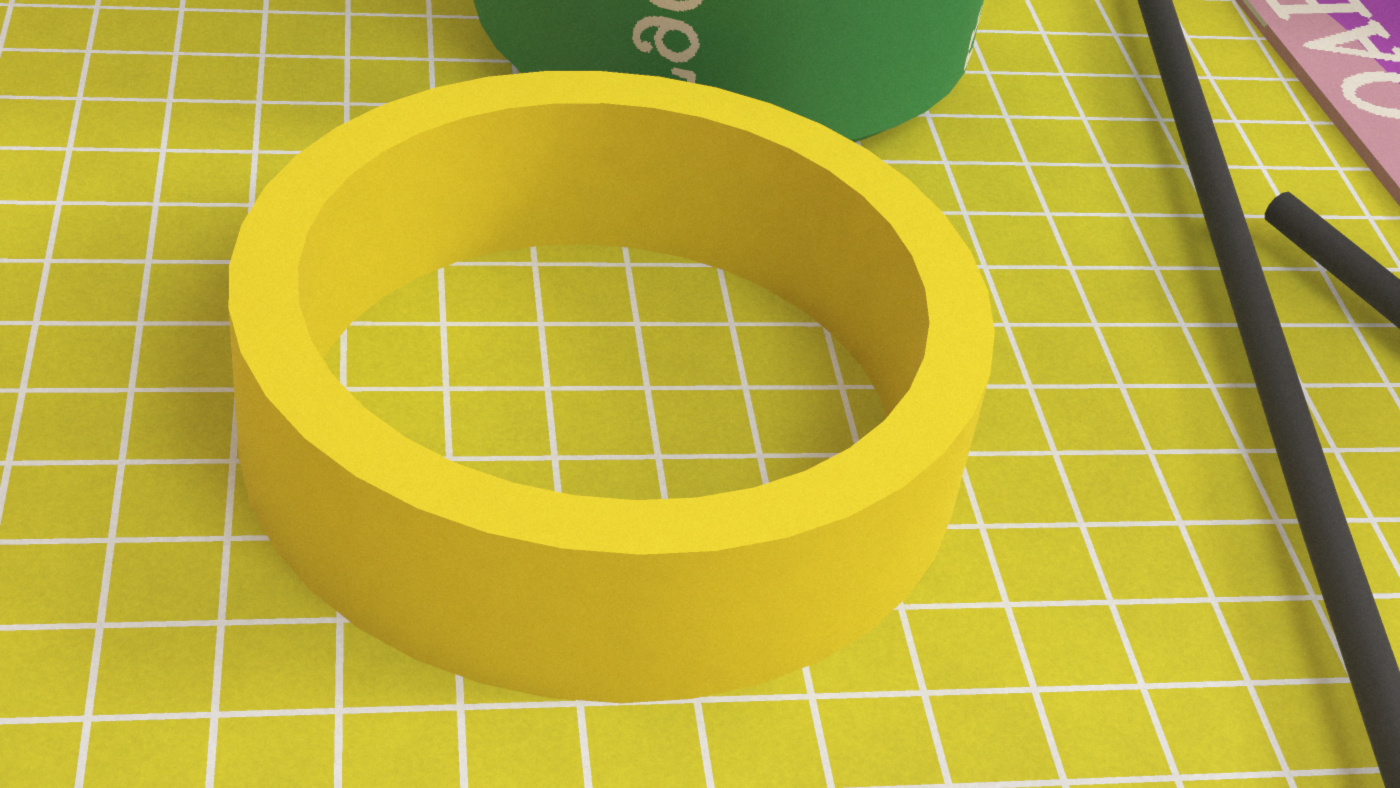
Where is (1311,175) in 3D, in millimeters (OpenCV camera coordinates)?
(98, -35, 314)

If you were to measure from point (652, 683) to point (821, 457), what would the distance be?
4.7 centimetres

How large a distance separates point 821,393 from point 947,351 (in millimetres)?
32

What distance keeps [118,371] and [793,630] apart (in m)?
0.095

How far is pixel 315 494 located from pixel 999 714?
0.081m

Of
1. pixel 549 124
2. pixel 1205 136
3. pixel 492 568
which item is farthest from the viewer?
pixel 1205 136

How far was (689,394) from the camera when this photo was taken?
0.847 feet

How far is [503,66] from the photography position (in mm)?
313

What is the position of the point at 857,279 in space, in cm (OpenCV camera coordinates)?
(2.1, -1.5, 26.1)

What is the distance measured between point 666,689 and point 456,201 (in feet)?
0.270

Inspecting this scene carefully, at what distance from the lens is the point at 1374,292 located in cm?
28.1

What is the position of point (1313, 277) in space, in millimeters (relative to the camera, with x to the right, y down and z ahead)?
(92, -17, 293)

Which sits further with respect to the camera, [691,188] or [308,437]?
[691,188]

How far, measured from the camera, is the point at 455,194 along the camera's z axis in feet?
0.871

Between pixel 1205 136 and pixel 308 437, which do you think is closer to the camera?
pixel 308 437

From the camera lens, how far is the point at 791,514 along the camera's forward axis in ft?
0.685

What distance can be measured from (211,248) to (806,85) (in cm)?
8.8

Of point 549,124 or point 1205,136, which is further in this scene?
point 1205,136

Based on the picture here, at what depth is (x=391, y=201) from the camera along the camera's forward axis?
257 mm

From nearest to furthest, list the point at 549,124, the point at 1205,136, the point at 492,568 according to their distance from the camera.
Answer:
the point at 492,568 < the point at 549,124 < the point at 1205,136

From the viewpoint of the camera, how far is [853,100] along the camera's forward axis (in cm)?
29.2

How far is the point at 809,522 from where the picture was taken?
20.8cm

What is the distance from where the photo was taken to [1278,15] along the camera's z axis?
0.348 meters
